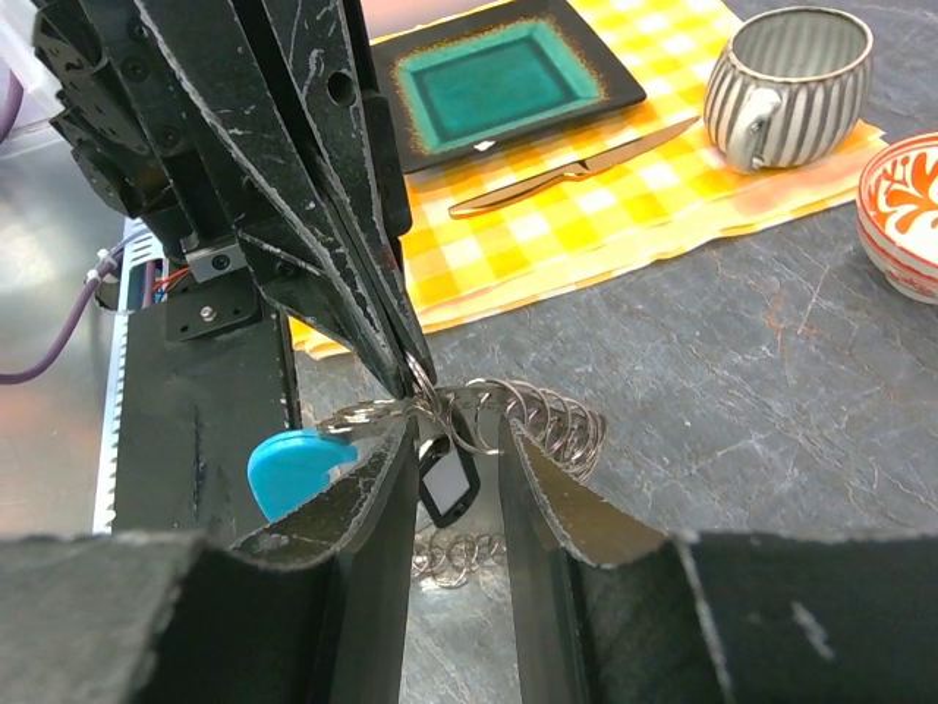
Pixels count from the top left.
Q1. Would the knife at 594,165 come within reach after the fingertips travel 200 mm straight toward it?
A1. no

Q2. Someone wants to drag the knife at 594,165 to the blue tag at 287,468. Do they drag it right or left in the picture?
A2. left

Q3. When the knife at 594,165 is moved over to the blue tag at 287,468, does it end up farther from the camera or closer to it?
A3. closer

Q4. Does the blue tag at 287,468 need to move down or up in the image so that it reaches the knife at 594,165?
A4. up

